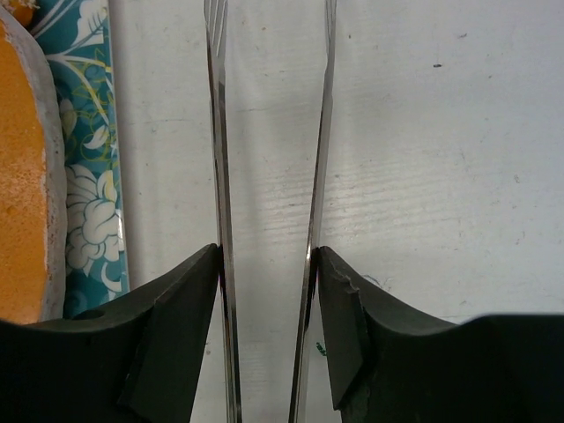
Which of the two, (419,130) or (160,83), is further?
(160,83)

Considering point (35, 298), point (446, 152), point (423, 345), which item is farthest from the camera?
point (446, 152)

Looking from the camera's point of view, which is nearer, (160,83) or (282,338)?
(282,338)

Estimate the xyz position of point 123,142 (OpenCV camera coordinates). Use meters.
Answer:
(-0.095, -0.044, 0.205)

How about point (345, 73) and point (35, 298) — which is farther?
point (345, 73)

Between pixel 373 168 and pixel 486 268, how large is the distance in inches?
3.03

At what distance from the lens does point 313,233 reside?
0.615 feet

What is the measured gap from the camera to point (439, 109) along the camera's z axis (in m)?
0.185

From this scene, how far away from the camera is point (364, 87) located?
0.629ft

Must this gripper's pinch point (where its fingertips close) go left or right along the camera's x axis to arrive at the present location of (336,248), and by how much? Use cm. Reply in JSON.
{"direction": "right", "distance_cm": 3.5}

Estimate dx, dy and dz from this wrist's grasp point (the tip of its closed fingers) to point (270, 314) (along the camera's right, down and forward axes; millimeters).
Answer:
(0, 36, 37)

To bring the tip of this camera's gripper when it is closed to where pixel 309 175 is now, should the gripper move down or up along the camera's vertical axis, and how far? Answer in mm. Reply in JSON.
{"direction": "up", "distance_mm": 39}

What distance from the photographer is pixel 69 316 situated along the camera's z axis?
196mm

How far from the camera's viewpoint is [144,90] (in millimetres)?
207

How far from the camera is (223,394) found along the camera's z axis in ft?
0.609

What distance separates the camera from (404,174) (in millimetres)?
185

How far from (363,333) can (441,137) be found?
0.149 metres

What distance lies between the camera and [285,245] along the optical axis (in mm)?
189

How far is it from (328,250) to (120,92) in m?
0.162

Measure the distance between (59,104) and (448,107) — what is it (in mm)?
228

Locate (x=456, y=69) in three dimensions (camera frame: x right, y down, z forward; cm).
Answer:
(9.5, -8.0, 18.6)

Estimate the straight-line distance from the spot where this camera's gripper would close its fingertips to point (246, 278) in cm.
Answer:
4.6

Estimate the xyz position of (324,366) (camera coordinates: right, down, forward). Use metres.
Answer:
(0.022, 0.079, 0.181)

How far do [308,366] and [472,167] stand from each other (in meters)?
0.136

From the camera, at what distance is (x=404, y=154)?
7.31 inches

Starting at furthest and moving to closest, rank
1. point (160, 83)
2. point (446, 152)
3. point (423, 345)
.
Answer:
point (160, 83), point (446, 152), point (423, 345)

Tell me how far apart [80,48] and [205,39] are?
79 mm
